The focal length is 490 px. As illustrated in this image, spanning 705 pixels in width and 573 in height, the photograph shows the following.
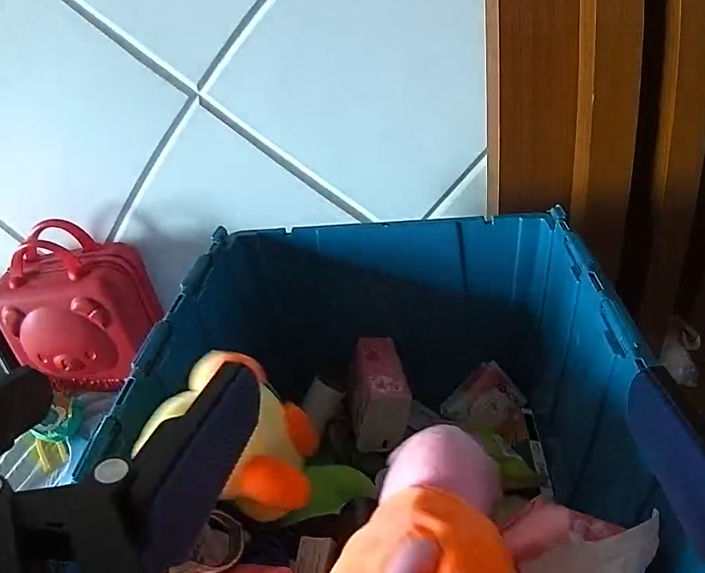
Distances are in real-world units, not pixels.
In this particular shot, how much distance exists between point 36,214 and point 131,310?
11.05 inches

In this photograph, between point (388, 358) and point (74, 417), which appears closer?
point (388, 358)

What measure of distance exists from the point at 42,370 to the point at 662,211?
1.043 meters

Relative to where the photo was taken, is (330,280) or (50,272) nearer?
(330,280)

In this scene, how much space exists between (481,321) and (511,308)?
1.56 inches

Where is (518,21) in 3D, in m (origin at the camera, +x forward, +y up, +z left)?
(0.527, 0.332, -0.200)

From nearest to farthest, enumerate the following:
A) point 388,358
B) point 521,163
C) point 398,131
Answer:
point 388,358 < point 521,163 < point 398,131

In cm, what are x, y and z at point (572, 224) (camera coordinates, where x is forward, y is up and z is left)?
(67.6, 8.8, -32.5)

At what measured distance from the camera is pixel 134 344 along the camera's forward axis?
70.6cm

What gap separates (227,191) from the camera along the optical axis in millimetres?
745

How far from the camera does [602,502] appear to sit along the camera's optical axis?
0.324 meters

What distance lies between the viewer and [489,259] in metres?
0.543

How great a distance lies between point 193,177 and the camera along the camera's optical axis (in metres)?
0.728

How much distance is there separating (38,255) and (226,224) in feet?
1.119

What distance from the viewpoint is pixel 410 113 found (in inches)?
27.34

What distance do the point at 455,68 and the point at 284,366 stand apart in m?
0.483

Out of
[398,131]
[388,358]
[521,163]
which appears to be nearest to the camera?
[388,358]

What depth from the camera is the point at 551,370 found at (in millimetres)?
487

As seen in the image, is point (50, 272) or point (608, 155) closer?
point (608, 155)

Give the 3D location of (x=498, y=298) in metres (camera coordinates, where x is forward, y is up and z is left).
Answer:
(0.565, -0.016, -0.171)

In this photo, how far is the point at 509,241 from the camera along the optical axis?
52.9 cm

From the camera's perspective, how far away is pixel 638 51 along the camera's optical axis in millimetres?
507

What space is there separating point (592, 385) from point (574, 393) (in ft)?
0.164
